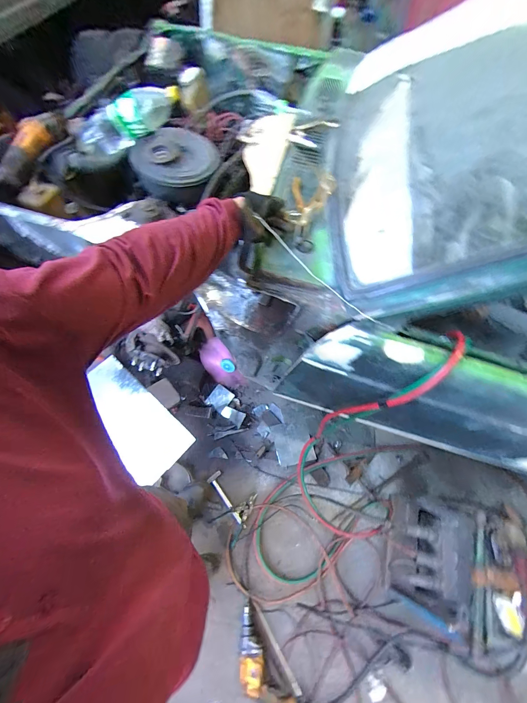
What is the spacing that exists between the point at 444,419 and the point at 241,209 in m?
0.726

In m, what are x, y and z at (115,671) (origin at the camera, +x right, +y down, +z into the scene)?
(-0.119, 0.257, 0.224)

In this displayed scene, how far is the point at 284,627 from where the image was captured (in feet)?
3.920

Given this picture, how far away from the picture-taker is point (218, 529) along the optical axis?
1320 millimetres

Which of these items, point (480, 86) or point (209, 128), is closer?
point (480, 86)

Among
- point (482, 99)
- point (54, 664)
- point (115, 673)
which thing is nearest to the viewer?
point (54, 664)

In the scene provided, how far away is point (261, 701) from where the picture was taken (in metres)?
1.085

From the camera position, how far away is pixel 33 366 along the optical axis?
10.21 inches

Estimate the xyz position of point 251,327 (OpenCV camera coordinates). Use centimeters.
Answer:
(-3.2, -6.3, 73.2)

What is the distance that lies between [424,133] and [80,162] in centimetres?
93.2

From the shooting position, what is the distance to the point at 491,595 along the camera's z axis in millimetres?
748

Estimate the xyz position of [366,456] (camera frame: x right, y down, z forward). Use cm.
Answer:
(55.3, 56.2, 148.9)

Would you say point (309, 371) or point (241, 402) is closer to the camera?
point (309, 371)

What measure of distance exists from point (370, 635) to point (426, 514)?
61.0 centimetres

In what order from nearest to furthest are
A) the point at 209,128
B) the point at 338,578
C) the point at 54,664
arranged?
the point at 54,664, the point at 209,128, the point at 338,578

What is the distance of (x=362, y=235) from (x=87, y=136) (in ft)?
3.174

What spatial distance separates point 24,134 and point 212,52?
86.1cm

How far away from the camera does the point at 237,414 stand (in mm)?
1521

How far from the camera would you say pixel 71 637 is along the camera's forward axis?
7.72 inches

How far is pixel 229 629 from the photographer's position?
3.808ft

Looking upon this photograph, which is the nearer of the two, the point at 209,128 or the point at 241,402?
the point at 209,128

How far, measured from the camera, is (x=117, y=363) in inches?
53.98

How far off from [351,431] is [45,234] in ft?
4.941
